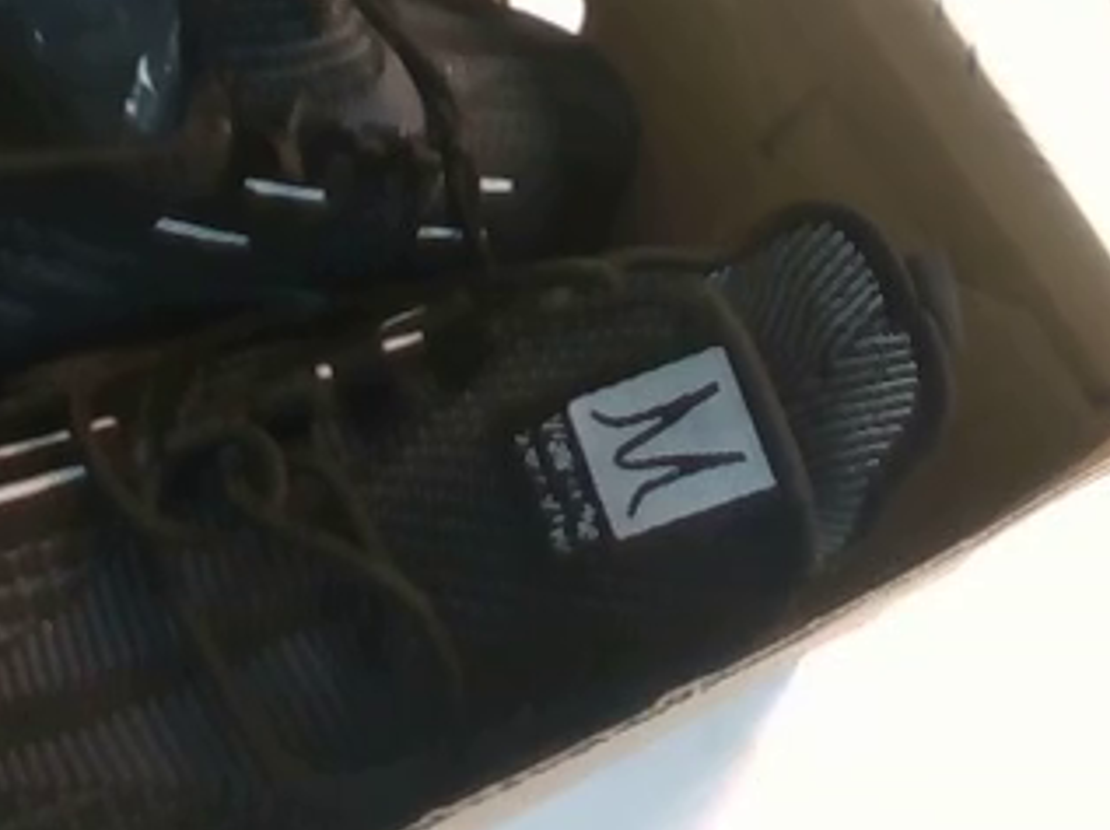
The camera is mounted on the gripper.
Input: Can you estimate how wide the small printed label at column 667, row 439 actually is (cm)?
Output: 2.7 centimetres
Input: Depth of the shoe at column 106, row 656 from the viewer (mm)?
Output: 315 millimetres
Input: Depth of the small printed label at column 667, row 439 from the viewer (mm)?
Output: 342 millimetres
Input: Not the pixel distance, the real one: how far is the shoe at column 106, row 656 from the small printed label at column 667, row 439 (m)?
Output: 0.092 metres
